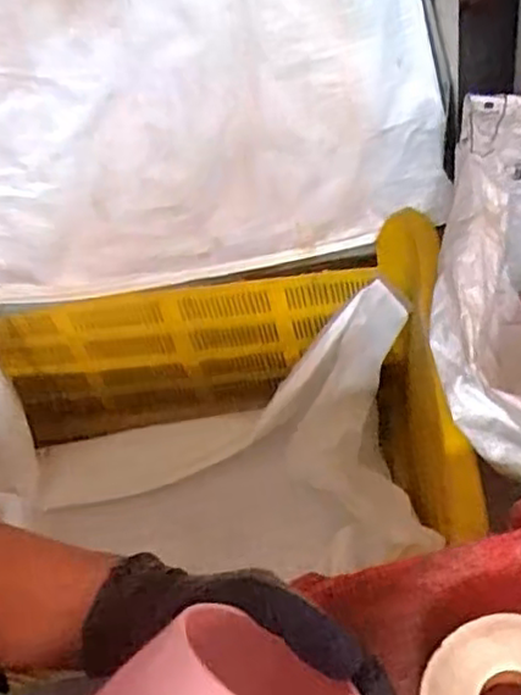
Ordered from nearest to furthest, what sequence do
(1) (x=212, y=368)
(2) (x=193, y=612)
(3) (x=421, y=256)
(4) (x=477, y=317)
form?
(2) (x=193, y=612) → (4) (x=477, y=317) → (3) (x=421, y=256) → (1) (x=212, y=368)

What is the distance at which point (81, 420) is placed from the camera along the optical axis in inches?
41.41

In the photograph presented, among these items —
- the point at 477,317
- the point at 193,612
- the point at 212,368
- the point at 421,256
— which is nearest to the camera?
the point at 193,612

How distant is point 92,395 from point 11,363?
0.331 ft

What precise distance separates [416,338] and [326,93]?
0.994ft

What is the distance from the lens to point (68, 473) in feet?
3.26

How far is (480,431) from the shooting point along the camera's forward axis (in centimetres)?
59.5

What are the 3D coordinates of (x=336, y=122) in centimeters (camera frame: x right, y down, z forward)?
(9.2, -25.5, 87.2)

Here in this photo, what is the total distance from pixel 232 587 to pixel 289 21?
0.70 meters

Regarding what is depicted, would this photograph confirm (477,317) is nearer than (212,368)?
Yes

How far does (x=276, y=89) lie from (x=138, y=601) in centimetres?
64.0

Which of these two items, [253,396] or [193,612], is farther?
[253,396]

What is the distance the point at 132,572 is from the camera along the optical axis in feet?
1.42

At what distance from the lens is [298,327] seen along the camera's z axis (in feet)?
3.05

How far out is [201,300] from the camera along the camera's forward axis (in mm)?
904

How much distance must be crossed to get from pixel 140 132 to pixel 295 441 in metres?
0.40

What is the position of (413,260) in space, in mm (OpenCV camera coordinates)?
(170, -95, 815)

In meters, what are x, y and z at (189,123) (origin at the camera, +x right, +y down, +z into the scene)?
(-0.072, -0.249, 0.892)

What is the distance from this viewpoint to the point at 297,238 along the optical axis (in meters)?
0.86

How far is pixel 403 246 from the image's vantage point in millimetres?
818

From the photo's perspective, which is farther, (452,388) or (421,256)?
(421,256)

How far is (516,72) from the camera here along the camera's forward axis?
0.78 meters

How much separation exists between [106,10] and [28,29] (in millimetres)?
88
